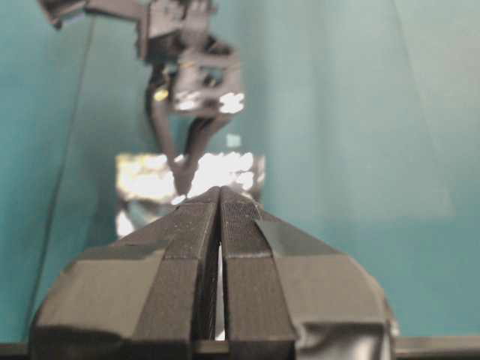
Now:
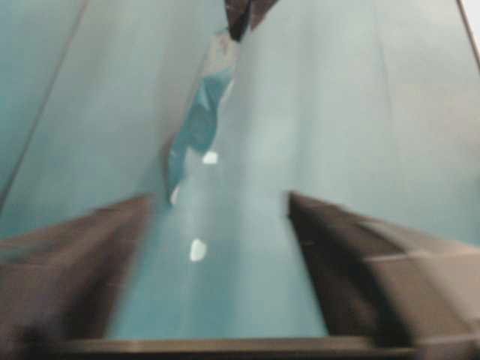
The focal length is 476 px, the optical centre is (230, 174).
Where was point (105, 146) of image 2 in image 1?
[135, 149]
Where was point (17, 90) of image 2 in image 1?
[50, 111]
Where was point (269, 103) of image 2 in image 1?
[283, 82]
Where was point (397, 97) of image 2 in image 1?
[410, 52]
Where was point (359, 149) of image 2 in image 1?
[377, 111]
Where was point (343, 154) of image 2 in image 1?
[362, 118]
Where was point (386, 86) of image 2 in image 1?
[399, 43]
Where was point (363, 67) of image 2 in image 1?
[373, 28]
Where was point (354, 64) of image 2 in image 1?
[363, 26]
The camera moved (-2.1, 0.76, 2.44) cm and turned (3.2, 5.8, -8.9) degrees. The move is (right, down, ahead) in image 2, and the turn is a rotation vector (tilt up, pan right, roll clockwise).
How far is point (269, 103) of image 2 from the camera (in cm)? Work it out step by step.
In image 1: (283, 82)
Lens distortion: small
With the camera's turn undone = (283, 82) rotated by (-3.2, -5.8, 8.9) degrees = (246, 115)
Parallax in x = 246 - 269 = -23 px
Pixels from centre = 246 - 230 = 16 px
Depth = (focal length * move right - pixels from centre * move ahead) / parallax = (476 * (-2.1) - 16 * 2.44) / (-23) = (-999.6 - 39.04) / (-23) = -1038.64 / (-23) = 45.2 cm
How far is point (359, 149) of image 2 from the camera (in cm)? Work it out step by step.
In image 1: (377, 111)
Lens distortion: small
With the camera's turn undone = (377, 111) rotated by (-3.2, -5.8, 8.9) degrees = (331, 158)
Parallax in x = 331 - 359 = -28 px
Pixels from centre = 331 - 230 = 101 px
Depth = (focal length * move right - pixels from centre * move ahead) / parallax = (476 * (-2.1) - 101 * 2.44) / (-28) = (-999.6 - 246.44) / (-28) = -1246.04 / (-28) = 44.5 cm
